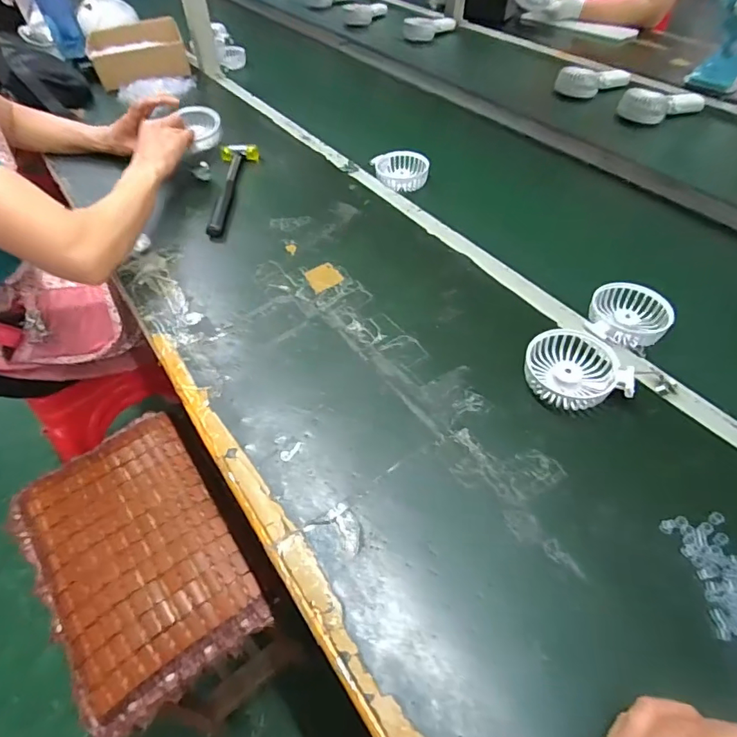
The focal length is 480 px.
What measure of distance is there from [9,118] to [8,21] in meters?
0.910

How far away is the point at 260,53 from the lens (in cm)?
220.7

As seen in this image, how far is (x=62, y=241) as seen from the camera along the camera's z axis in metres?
0.560

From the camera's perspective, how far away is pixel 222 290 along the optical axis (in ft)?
2.090

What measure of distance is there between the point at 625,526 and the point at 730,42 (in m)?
1.165

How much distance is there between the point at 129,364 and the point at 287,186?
430 mm

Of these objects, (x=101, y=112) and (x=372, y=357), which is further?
(x=101, y=112)

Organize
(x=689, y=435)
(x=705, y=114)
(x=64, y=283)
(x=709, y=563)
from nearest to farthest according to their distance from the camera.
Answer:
(x=709, y=563) → (x=689, y=435) → (x=64, y=283) → (x=705, y=114)

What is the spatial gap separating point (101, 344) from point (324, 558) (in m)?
0.597

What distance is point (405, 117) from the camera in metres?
2.229

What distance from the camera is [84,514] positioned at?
0.627m

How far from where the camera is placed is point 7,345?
70.9cm

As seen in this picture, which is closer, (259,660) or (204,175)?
(204,175)

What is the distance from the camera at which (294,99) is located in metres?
2.350

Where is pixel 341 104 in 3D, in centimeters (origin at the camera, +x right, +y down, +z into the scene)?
(-12.9, -127.9, 231.7)

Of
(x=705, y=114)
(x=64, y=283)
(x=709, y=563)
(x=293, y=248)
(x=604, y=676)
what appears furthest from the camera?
(x=705, y=114)

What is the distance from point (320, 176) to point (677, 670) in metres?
0.765

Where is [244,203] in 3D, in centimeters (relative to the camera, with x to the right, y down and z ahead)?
(-19.6, -26.1, 75.6)

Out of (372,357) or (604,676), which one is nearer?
(604,676)

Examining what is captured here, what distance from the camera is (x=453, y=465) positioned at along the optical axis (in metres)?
0.456

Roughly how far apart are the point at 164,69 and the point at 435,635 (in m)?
1.243

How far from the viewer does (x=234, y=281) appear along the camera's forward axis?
64.6 cm

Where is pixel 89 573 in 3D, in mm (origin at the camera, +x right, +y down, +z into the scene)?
(-337, 247, 577)
